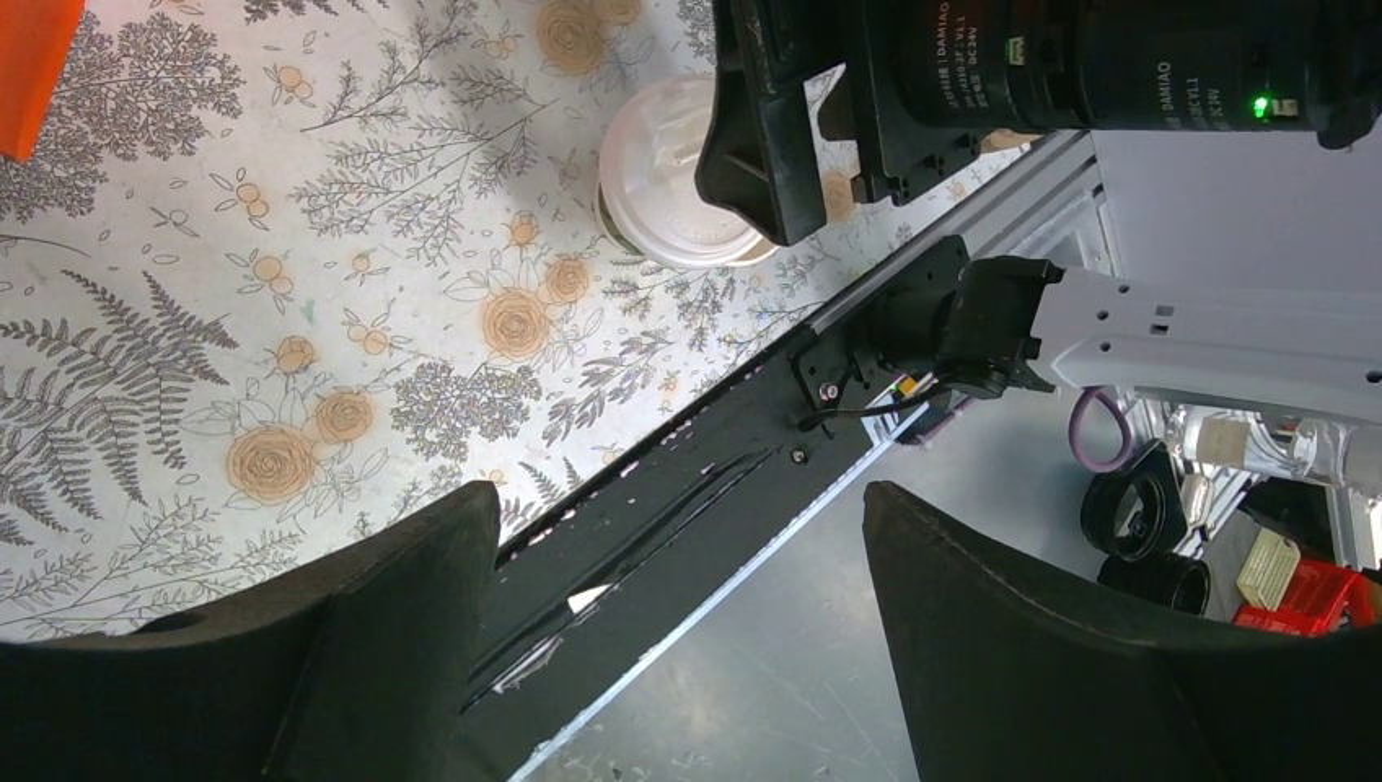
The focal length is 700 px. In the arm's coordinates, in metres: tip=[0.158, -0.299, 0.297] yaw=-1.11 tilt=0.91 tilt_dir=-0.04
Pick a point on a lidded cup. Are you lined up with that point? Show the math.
Lidded cup: at (677, 171)
Where the gripper would land if lowered vertically: (422, 384)
Error right in the picture ≈ 0.095 m
Error up in the picture ≈ 0.106 m
Picture right, in the arm's axes = (cos(yaw), sin(yaw)) = (cos(-1.11), sin(-1.11)) = (0.445, -0.896)
Picture up, in the arm's axes = (-sin(yaw), cos(yaw)) = (0.896, 0.445)
Move = error right * picture right + error up * picture up = 0.095 * (0.445, -0.896) + 0.106 * (0.896, 0.445) = (0.137, -0.038) m
Target = tip + move = (0.158, -0.299) + (0.137, -0.038) = (0.295, -0.337) m
Length of the move = sqrt(0.137^2 + (-0.038)^2) = 0.142 m
Lined up (within 0.02 m)? 0.142 >= 0.02, so no
